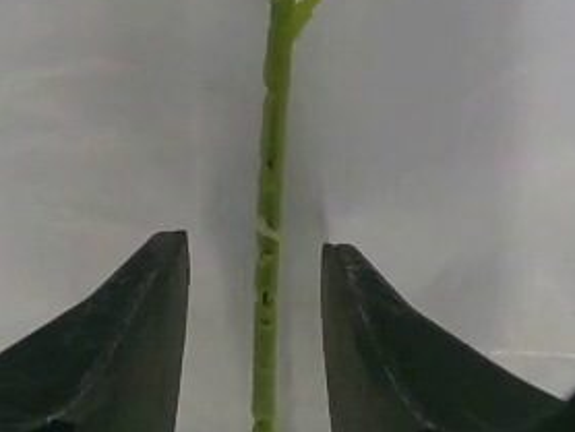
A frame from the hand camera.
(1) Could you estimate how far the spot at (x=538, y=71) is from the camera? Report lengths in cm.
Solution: 15.4
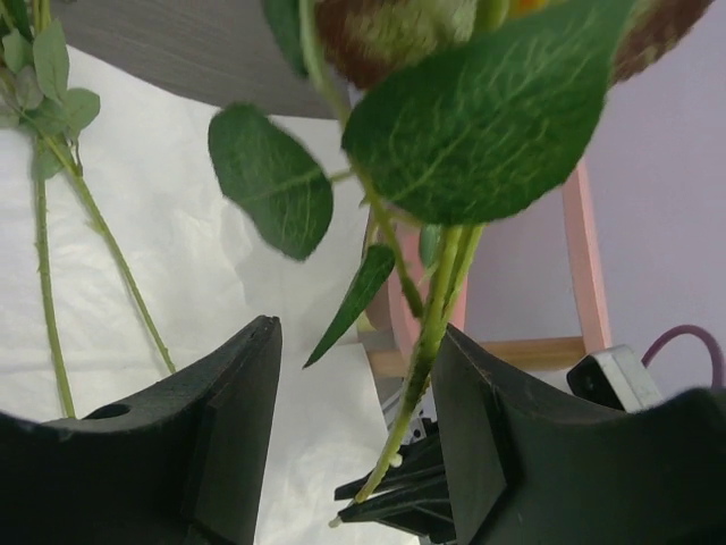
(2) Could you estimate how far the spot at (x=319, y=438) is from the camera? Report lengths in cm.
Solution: 43.5
